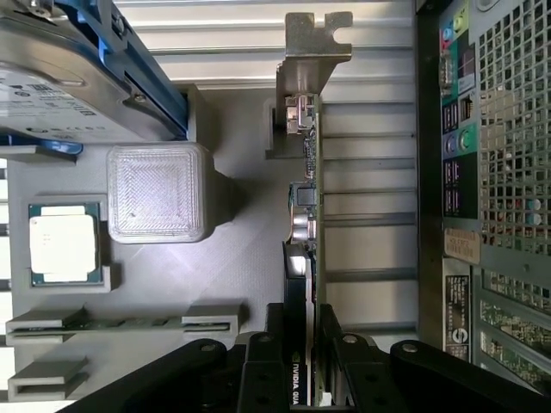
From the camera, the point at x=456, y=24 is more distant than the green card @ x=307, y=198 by 5.3 centimeters.
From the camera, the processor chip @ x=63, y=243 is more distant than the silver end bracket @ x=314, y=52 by 10.3 centimeters.
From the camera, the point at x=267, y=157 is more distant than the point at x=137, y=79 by 10.5 centimeters.
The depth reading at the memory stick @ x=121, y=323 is 22.7 centimeters.
